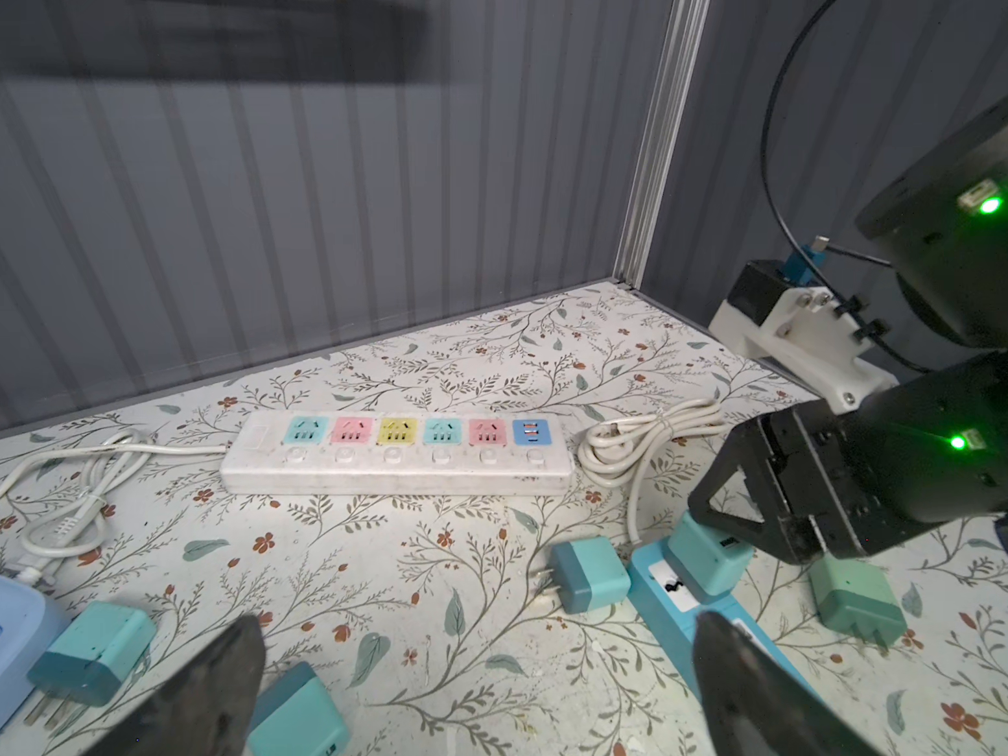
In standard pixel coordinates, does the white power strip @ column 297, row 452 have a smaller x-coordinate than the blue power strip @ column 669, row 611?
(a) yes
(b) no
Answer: a
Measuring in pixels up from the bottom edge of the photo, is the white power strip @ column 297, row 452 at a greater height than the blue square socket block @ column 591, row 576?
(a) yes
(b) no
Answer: a
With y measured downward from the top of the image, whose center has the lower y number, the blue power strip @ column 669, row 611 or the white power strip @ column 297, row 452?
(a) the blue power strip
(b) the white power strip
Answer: b
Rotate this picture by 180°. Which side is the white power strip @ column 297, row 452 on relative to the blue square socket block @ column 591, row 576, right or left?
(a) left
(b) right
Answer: b
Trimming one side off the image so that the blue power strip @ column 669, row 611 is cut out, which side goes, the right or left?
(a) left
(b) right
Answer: b
